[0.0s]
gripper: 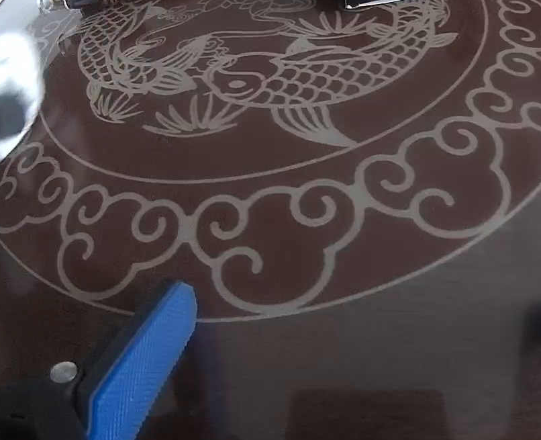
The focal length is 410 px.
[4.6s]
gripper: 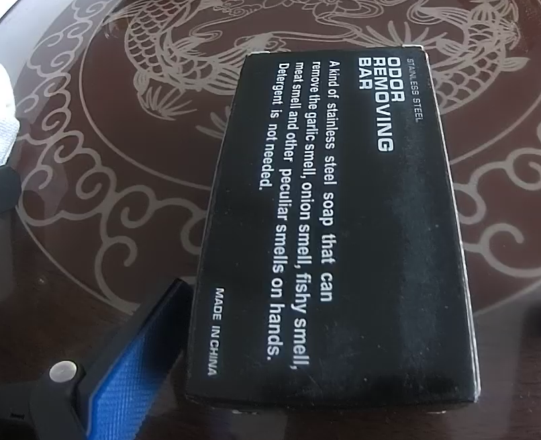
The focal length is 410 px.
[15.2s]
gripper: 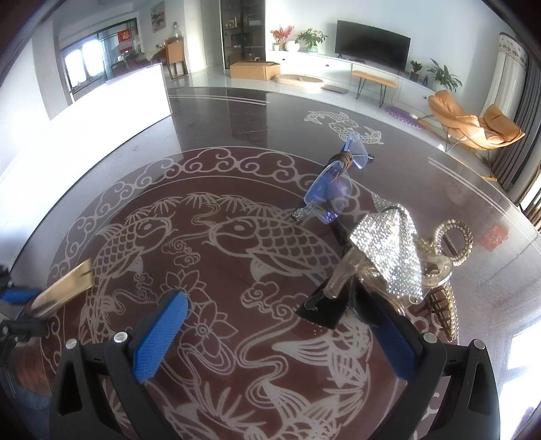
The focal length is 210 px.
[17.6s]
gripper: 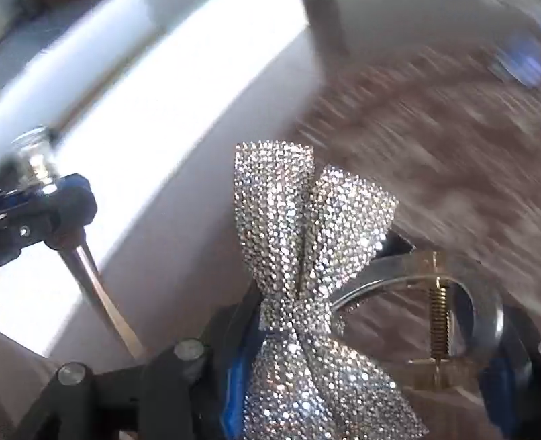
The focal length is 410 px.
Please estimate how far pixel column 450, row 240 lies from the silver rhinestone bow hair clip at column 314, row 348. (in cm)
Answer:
19.3 cm
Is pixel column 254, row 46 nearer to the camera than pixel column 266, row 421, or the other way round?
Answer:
Pixel column 266, row 421
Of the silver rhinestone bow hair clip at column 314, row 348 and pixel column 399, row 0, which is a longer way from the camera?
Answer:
Pixel column 399, row 0
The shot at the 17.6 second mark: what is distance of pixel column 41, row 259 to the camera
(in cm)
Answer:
32.6 cm
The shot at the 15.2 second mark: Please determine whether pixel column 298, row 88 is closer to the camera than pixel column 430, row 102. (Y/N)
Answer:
N
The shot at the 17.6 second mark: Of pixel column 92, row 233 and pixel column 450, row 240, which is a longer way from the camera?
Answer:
Pixel column 92, row 233
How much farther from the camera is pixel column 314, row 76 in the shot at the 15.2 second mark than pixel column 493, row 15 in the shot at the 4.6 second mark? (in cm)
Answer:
195.2 cm
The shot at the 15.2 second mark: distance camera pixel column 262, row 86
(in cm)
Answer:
200.8 cm
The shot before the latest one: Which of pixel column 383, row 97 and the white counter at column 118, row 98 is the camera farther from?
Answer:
Pixel column 383, row 97
